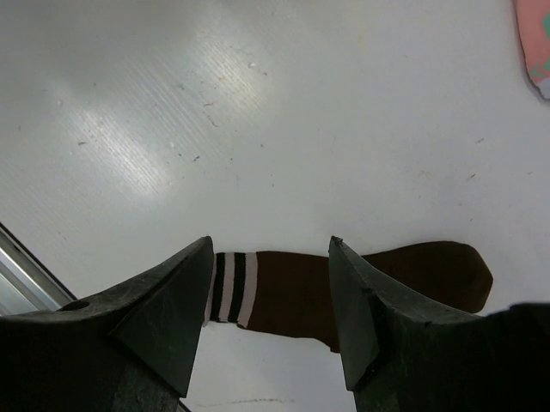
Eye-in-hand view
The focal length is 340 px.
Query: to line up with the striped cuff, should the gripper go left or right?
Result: left
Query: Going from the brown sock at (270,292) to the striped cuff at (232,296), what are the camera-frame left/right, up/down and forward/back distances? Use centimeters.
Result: left 3.7 centimeters; down 0.5 centimeters; forward 0.3 centimeters
